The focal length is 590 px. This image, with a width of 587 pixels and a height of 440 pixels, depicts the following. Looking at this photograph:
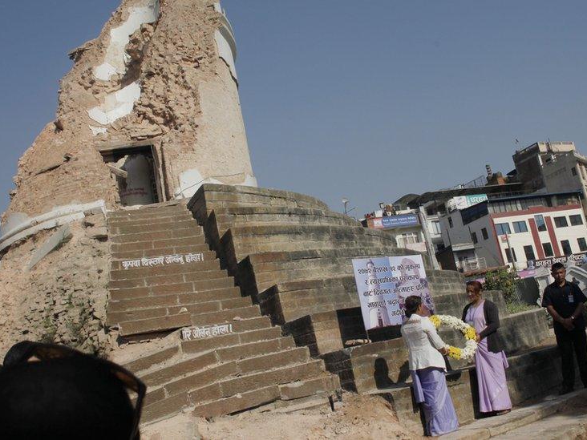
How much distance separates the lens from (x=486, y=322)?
7139mm

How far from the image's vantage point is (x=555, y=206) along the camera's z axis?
172 feet

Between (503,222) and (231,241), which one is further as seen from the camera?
(503,222)

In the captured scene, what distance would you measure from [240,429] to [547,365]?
431 cm

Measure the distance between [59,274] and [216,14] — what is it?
10.2m

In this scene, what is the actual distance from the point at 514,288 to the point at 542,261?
18.0 metres

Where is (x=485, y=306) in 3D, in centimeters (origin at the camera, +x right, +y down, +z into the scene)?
(236, 106, 722)

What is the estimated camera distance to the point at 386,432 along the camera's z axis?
20.1 feet

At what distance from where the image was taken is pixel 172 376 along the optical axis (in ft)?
24.3

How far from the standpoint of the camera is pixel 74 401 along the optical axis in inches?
40.8

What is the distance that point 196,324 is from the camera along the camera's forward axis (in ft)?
29.3

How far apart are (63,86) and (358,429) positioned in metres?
15.1

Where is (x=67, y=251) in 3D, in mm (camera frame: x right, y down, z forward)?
(-4647, 645, 12408)

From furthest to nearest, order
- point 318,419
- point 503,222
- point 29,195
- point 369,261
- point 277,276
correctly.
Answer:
point 503,222 > point 29,195 > point 277,276 > point 369,261 > point 318,419

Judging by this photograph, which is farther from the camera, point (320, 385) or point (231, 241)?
point (231, 241)

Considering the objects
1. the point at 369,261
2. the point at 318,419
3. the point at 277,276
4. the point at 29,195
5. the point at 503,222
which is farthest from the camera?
the point at 503,222

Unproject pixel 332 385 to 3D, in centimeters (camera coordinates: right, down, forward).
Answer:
(48, 206, 736)

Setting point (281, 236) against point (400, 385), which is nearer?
point (400, 385)

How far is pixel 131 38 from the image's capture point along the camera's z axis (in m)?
18.7

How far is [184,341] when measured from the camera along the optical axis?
26.7ft

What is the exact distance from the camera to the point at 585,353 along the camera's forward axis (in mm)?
7346

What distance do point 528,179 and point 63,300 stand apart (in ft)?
187

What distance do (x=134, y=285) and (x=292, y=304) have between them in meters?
2.85
